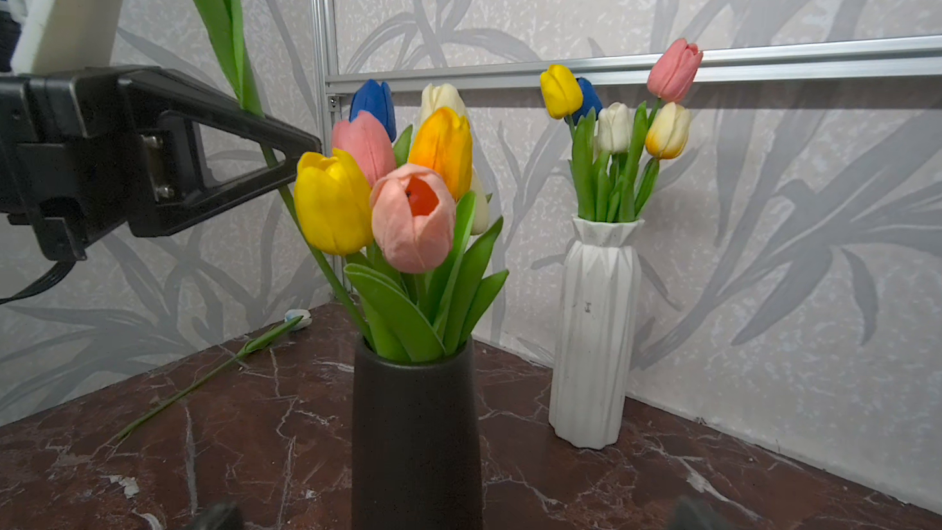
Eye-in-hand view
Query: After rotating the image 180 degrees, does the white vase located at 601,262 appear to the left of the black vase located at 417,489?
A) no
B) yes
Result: B)
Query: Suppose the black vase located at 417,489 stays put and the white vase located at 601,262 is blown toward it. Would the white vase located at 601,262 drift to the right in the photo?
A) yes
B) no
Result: B)
